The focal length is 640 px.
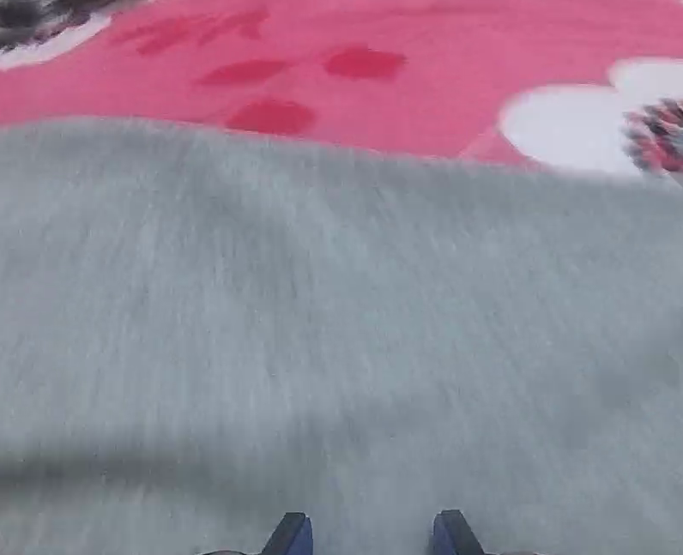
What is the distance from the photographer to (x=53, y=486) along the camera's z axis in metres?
0.168

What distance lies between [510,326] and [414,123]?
0.159 metres

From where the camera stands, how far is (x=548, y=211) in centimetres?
24.5

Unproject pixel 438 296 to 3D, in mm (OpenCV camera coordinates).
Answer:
(33, 6, 217)

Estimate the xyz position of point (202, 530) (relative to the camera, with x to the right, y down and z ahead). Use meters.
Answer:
(-0.036, 0.064, 0.153)

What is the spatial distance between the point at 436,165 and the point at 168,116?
17.3 cm

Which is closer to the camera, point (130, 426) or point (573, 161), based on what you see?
point (130, 426)

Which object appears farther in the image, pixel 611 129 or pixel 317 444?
pixel 611 129

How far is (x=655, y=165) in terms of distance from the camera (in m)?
0.295

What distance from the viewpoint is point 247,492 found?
0.161 metres

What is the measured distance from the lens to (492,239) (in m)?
0.236

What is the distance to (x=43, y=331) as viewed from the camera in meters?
0.215

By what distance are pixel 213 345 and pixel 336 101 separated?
0.193m

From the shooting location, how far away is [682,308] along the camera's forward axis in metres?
0.204

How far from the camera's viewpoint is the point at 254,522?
0.505 feet

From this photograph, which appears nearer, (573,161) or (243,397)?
(243,397)

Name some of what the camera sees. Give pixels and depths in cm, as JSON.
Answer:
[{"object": "grey sweatshirt", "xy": [383, 340], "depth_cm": 20.4}]

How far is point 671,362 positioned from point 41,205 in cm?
26.2
